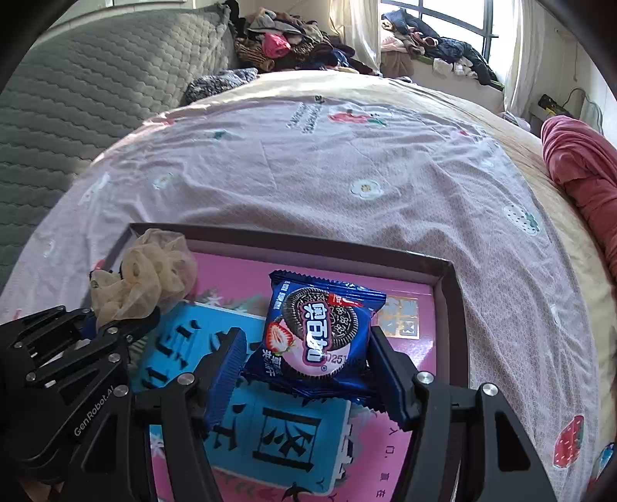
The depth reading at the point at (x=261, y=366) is 10.3 cm.
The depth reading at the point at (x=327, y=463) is 11.0 cm.
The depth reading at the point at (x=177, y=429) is 4.6 cm.
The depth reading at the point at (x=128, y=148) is 38.2 cm.
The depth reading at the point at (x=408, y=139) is 32.5 cm.
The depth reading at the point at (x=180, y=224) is 18.9 cm.
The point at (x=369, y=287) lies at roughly 17.6 cm from the camera.
